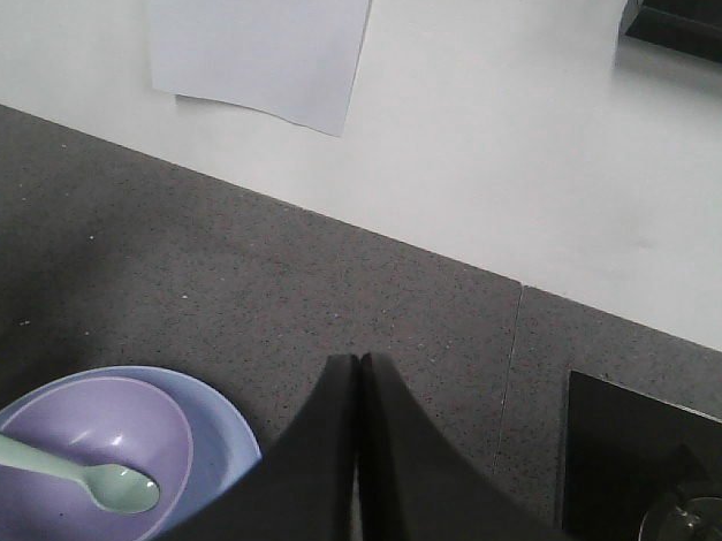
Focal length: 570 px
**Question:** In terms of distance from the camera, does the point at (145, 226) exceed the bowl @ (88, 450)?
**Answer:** Yes

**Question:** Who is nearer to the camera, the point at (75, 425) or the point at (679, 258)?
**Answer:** The point at (75, 425)

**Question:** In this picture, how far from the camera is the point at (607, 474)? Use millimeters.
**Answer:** About 498 millimetres

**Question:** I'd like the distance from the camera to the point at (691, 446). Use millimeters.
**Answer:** About 529 millimetres

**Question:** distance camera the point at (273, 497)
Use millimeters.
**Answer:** About 68 millimetres

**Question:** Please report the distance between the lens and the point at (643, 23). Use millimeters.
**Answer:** About 386 millimetres

